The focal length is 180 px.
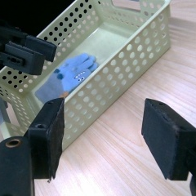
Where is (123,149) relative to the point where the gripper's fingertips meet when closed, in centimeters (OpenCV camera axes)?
(3.3, 6.3, 13.1)

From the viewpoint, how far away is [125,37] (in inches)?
14.35

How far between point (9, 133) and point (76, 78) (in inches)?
5.91

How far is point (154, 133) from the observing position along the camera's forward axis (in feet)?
0.299

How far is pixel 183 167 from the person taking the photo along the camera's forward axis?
0.075 metres

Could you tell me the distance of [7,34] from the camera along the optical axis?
0.221 meters

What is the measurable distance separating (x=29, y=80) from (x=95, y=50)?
164 mm

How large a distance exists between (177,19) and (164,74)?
0.123 meters

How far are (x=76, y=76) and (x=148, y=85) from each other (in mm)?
131

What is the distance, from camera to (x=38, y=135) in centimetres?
6.8

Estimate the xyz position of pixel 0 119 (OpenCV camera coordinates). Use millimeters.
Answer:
(-150, 33, 263)

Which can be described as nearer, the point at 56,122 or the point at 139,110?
the point at 56,122

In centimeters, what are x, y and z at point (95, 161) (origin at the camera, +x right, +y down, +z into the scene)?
(-0.4, 9.0, 25.2)

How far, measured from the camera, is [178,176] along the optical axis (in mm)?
77

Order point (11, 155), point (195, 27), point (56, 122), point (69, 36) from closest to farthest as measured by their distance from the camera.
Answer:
point (11, 155) → point (56, 122) → point (195, 27) → point (69, 36)

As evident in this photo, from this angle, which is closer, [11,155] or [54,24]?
[11,155]

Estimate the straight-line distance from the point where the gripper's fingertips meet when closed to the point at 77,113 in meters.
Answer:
0.141

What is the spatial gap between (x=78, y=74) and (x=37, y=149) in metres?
0.274

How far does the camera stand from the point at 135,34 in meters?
0.230

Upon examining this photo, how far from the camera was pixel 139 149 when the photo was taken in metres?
0.235

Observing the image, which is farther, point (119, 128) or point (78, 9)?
point (78, 9)

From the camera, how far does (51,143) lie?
0.071 metres

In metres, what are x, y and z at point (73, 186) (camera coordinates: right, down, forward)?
(-0.035, 0.124, 0.246)

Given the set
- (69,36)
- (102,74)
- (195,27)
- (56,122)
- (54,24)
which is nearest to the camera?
(56,122)

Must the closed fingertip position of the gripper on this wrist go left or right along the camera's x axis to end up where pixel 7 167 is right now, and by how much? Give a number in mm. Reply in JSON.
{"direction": "left", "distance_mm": 29}

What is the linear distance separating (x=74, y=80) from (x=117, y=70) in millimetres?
104

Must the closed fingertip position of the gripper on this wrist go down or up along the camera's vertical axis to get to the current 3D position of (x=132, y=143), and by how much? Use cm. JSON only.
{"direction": "down", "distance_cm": 5.5}
